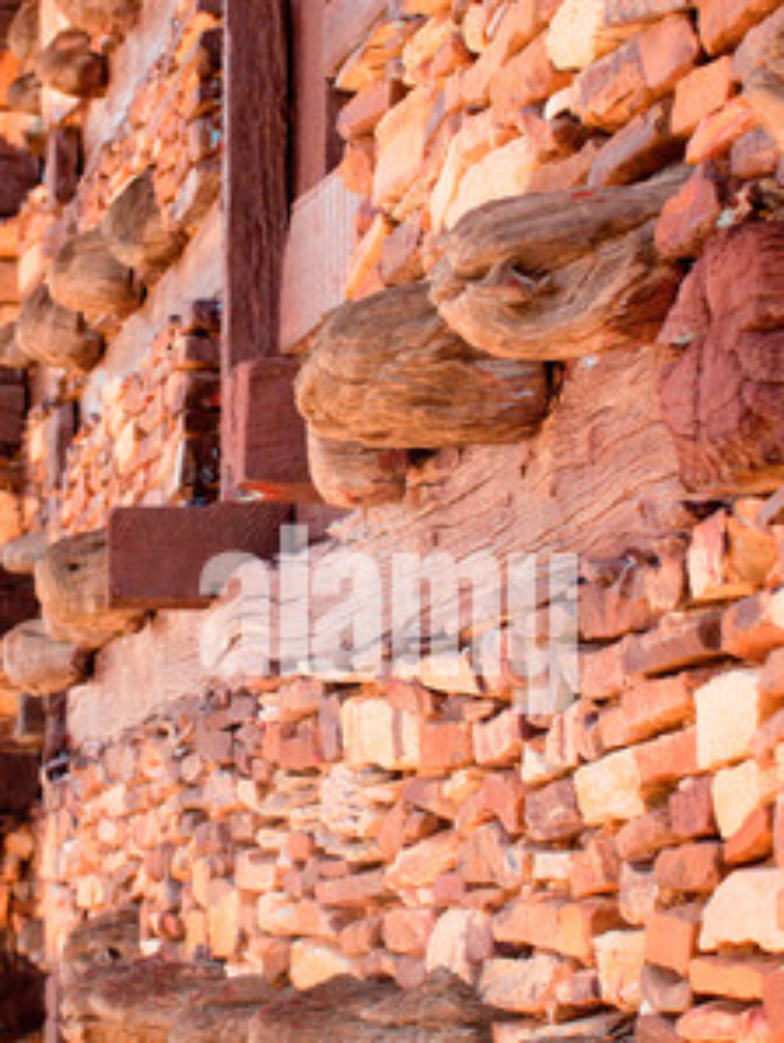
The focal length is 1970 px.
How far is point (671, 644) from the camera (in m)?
2.424
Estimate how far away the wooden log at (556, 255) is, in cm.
252.7
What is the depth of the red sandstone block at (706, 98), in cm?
242.8
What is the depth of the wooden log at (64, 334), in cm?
672.9
